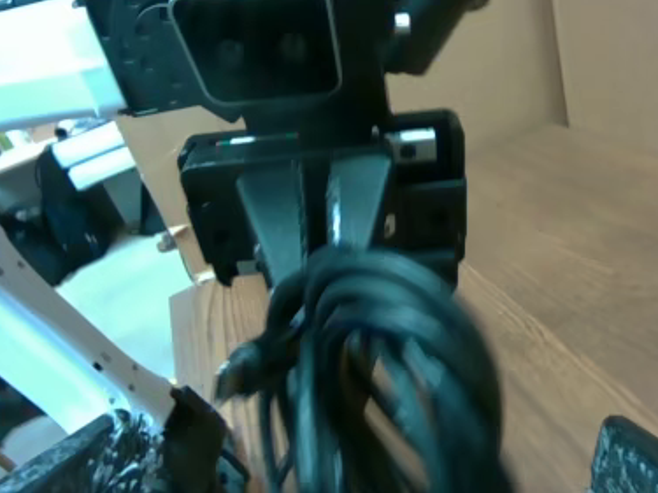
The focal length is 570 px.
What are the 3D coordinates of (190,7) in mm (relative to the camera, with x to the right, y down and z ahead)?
(-37, -64, 154)

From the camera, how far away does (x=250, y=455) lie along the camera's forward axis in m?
0.63

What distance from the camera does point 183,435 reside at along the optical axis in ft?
1.47

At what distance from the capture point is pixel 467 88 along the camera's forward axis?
1.05 metres

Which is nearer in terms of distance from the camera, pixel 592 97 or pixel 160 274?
pixel 592 97

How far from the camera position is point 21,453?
2.25 metres

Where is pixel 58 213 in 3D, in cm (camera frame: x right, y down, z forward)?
(-157.6, -19.8, 348.2)

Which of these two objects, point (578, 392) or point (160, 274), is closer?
point (578, 392)

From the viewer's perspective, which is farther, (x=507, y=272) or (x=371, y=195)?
(x=507, y=272)

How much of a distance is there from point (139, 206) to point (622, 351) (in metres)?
3.45

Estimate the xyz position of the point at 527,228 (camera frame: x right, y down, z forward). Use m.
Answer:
(0.290, -0.026, 0.809)

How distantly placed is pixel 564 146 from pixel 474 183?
18.2 centimetres

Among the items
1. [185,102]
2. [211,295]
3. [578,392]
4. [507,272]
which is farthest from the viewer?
[211,295]

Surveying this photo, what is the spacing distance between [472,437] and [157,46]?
223 millimetres

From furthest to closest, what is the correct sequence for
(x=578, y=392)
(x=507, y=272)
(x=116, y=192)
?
(x=116, y=192), (x=507, y=272), (x=578, y=392)

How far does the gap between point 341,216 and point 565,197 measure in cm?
76.6

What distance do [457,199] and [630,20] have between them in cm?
78.7

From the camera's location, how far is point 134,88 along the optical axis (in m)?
0.27

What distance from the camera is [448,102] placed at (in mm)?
1048

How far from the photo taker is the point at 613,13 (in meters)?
0.83

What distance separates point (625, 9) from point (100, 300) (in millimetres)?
2821

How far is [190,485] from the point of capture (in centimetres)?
44.4

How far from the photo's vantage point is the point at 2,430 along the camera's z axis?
239.0 cm
